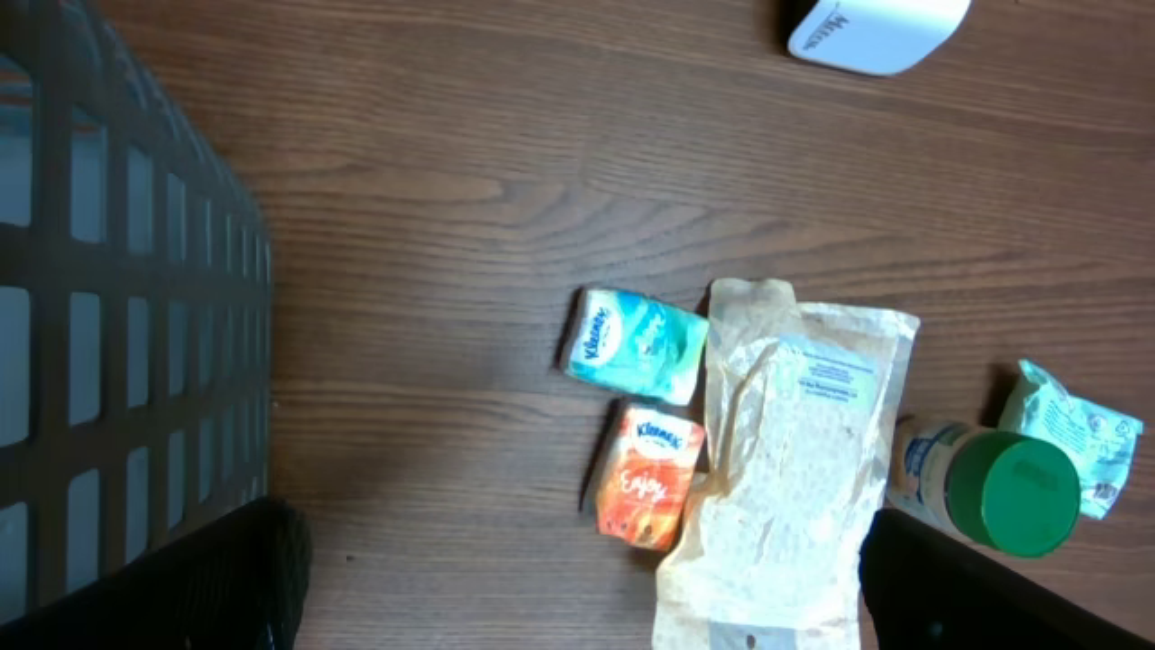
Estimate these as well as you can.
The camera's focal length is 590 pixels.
What's the minimum gripper opening that fits around the teal packet near (636, 342)? Give it in mm. Return JSON.
Answer: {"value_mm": 53}
What's the biggest dimension of the teal packet near (636, 342)? Give it in mm. Return JSON.
Answer: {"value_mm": 76}
will need to grip the orange packet near (656, 441), how wide is it
Give it in mm. Return JSON.
Answer: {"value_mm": 52}
Estimate the actual length of the orange packet near (656, 441). Give it in mm. Return JSON.
Answer: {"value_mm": 75}
Guess how far the teal packet near (636, 342) is from the lens. Give it in mm. Return JSON.
Answer: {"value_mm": 330}
